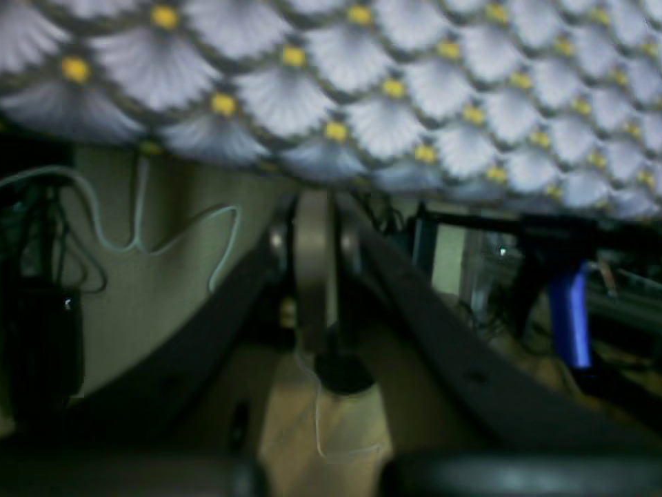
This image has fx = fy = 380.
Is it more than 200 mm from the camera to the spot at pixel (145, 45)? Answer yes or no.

No

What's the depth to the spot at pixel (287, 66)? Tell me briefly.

Depth: 121 mm.

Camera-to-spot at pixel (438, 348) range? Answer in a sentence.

That's 64 mm.

